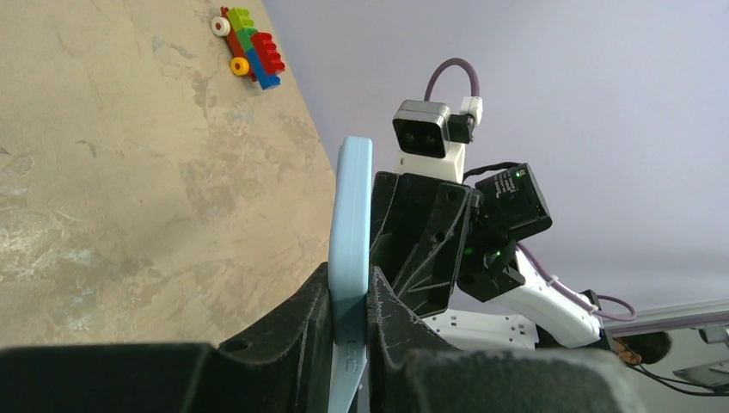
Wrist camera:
Pixel (x=212, y=54) lies at roughly 56.5 centimeters from the camera.
Of pixel (x=389, y=278) and pixel (x=88, y=46), nearest the camera position is pixel (x=389, y=278).
The distance from the camera to pixel (x=591, y=245) is 72.7 centimeters.
From the viewpoint of this photo, pixel (x=162, y=157) is 43.2 centimeters away.
